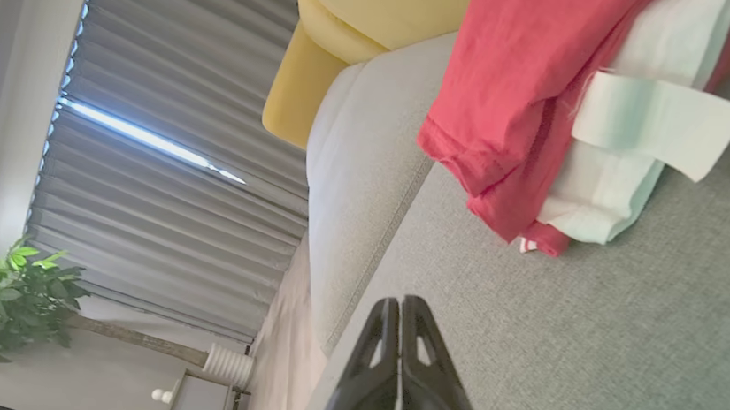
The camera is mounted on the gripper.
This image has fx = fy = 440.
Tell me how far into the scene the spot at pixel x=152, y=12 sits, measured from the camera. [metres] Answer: I'd say 3.407 m.
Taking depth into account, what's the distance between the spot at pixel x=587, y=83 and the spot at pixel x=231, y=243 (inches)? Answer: Just about 155.9 in.
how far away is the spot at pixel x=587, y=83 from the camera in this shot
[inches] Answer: Around 6.7 in.
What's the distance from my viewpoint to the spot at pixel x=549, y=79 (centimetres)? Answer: About 17.5 cm from the camera.
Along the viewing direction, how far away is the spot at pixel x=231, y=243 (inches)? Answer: 153.8 in from the camera.
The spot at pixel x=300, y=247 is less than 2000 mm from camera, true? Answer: no
